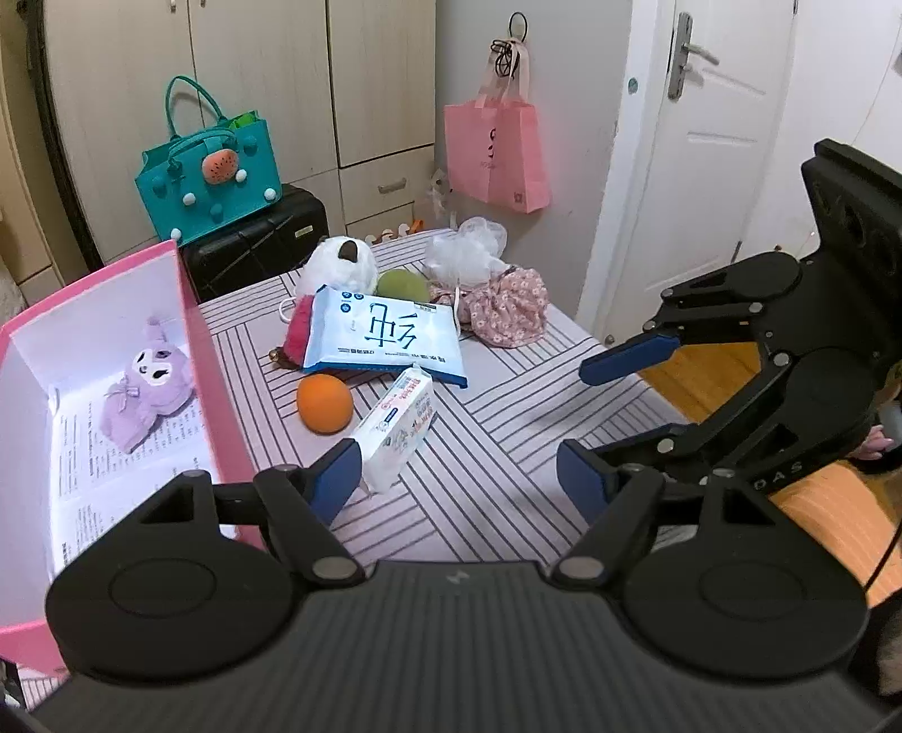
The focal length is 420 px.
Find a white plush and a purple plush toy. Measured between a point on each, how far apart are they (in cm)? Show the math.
White plush: pixel (324, 268), depth: about 35.3 cm
Purple plush toy: pixel (158, 383), depth: about 27.2 cm
Difference in the image plane: about 15.5 cm
Depth difference = 35.3 - 27.2 = 8.1 cm
Straight-line distance = sqrt(difference in the image plane^2 + depth difference^2) = sqrt(15.5^2 + 8.1^2) = 17.5 cm
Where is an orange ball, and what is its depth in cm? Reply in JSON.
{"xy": [324, 398], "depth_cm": 28.0}
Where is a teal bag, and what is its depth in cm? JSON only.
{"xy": [198, 181], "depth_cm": 69.2}
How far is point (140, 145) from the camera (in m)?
0.678
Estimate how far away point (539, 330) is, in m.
0.377
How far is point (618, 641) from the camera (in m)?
0.041
